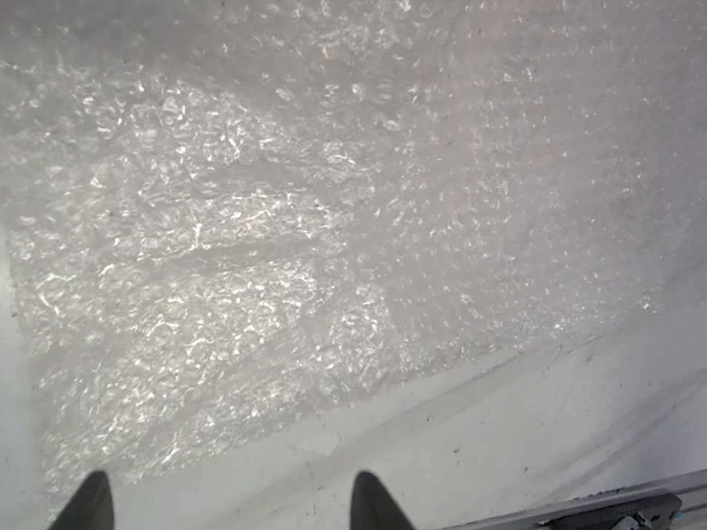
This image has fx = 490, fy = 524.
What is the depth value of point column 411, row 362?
About 27.8 centimeters.

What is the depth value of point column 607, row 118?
About 28.4 centimeters.

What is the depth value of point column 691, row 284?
About 41.1 centimeters.

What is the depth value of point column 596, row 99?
About 27.3 centimeters.

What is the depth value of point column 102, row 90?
About 14.0 centimeters.

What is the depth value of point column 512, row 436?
About 36.4 centimeters.

